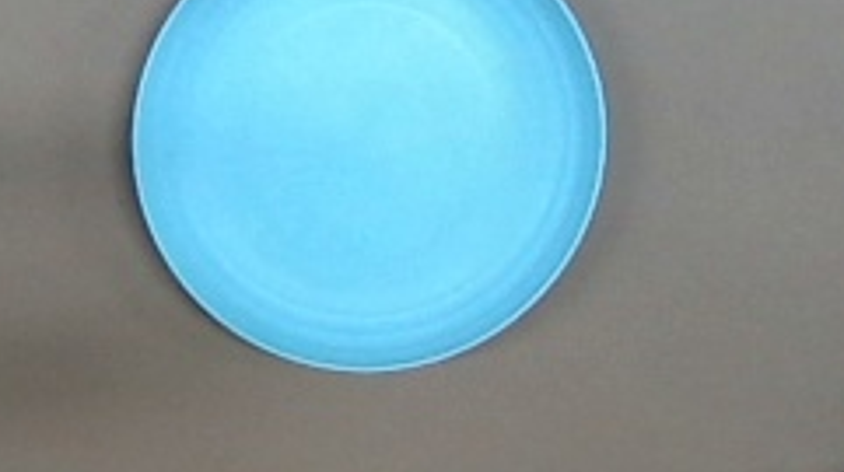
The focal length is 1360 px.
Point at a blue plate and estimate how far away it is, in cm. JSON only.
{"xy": [365, 138], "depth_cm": 58.6}
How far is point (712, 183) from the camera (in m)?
0.591
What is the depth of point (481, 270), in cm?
59.2
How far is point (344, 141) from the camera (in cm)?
58.6
